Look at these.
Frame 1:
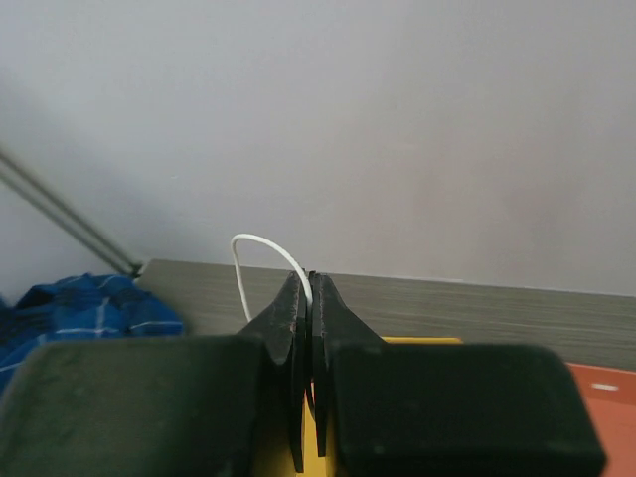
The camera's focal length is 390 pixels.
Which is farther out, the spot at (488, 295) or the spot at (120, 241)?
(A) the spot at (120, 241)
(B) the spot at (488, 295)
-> (A) the spot at (120, 241)
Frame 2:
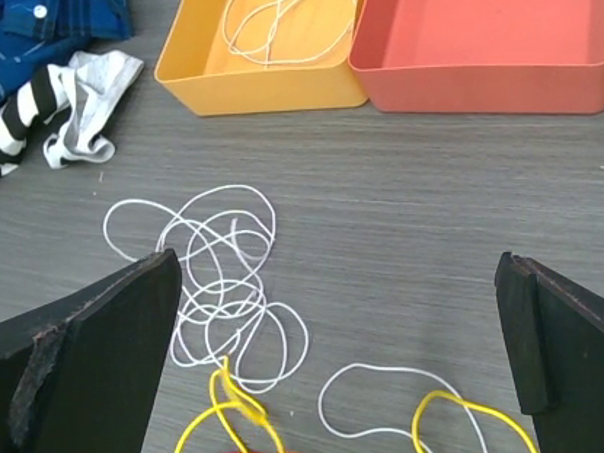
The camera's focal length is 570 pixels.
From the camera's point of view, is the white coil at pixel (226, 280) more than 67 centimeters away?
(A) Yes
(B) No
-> (B) No
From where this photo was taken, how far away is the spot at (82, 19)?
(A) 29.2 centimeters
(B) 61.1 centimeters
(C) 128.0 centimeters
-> (B) 61.1 centimeters
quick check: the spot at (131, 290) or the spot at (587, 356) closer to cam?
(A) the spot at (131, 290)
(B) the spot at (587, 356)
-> (B) the spot at (587, 356)
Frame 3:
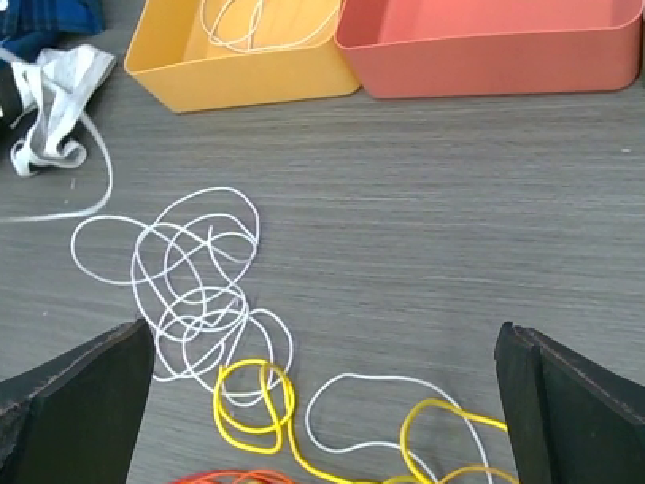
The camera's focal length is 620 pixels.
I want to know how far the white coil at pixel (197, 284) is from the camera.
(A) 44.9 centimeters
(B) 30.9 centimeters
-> (A) 44.9 centimeters
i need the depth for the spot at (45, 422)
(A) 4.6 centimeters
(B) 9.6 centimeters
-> (B) 9.6 centimeters
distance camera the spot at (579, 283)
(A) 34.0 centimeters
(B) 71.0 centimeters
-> (A) 34.0 centimeters
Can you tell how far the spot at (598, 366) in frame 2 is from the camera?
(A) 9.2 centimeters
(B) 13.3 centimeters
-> (A) 9.2 centimeters
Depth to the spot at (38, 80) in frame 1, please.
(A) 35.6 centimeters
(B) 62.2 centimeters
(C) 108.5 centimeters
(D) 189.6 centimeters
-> (A) 35.6 centimeters
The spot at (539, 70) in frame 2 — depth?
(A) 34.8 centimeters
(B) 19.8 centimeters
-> (A) 34.8 centimeters
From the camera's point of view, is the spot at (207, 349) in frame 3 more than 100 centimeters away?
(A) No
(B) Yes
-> (A) No
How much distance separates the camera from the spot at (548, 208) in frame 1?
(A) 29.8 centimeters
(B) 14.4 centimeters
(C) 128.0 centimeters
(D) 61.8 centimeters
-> (A) 29.8 centimeters
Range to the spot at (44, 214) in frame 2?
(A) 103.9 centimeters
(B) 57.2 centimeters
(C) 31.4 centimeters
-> (B) 57.2 centimeters
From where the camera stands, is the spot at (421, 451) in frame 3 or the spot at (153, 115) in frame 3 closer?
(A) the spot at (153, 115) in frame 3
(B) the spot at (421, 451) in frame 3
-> (B) the spot at (421, 451) in frame 3
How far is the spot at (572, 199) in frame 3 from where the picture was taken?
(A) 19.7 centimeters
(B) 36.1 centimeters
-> (B) 36.1 centimeters
